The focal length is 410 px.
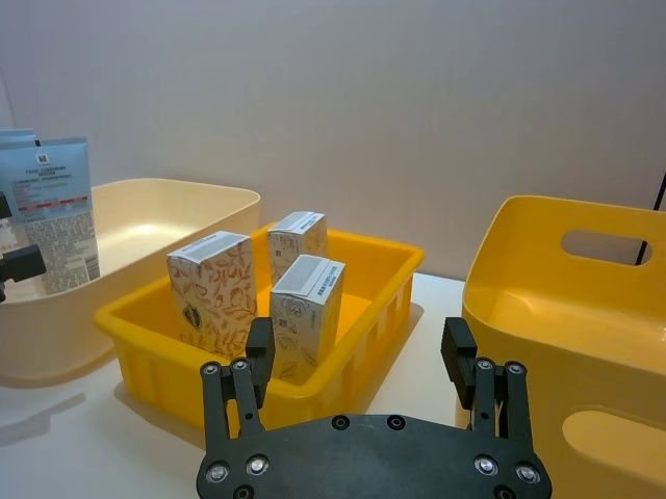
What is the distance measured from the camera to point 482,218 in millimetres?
475

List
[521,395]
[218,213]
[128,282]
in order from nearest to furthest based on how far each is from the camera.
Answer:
[521,395] → [128,282] → [218,213]

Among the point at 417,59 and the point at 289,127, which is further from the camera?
the point at 289,127

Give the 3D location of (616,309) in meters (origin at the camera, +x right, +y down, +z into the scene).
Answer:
(0.295, 0.063, 0.424)

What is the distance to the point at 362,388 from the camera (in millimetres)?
333

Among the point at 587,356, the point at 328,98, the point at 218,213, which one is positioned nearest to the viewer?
the point at 587,356

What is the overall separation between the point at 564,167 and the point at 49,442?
506 mm

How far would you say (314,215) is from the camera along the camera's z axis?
1.287 feet

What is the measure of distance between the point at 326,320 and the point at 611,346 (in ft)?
1.006

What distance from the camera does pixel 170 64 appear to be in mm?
563

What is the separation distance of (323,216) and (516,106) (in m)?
0.233

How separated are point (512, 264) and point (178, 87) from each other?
0.498 metres

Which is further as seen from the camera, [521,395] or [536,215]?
[536,215]

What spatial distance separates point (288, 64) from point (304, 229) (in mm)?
252

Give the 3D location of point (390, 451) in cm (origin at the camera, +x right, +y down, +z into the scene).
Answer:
(1.5, 5.4, 10.9)

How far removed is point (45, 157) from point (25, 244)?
0.077 metres

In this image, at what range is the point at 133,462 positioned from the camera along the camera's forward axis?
0.261m

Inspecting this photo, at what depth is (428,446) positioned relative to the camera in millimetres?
110

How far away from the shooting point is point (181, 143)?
606 mm

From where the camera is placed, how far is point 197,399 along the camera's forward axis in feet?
0.872

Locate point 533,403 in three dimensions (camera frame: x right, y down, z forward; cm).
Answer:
(9.8, 7.7, 20.1)

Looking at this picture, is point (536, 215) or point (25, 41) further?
point (25, 41)

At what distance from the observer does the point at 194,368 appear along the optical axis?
0.237m
